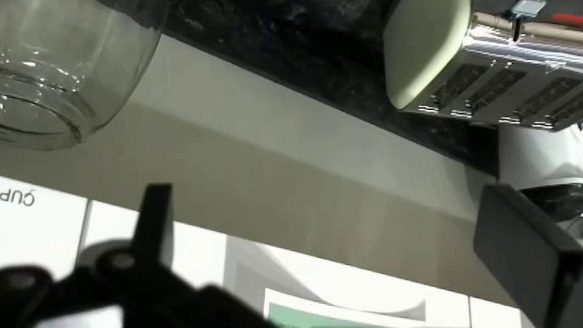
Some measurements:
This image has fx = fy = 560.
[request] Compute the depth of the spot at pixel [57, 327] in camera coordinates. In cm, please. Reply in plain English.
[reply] Looking through the camera, the spot at pixel [57, 327] is about 10.6 cm away.
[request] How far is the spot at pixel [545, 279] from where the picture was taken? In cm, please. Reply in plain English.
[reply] From where the picture was taken, the spot at pixel [545, 279] is about 13.7 cm away.
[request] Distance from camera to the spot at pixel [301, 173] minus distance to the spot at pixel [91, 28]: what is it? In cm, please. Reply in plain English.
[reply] From the camera, the spot at pixel [301, 173] is more distant than the spot at pixel [91, 28] by 44.2 cm.
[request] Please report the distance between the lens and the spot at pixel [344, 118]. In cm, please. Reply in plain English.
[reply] The z-distance from the camera to the spot at pixel [344, 118] is 105.5 cm.
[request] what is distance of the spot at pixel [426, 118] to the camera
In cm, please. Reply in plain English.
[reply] The distance between the lens and the spot at pixel [426, 118] is 119.5 cm.
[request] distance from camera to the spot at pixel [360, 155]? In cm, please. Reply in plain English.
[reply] The range from the camera to the spot at pixel [360, 155] is 105.8 cm.
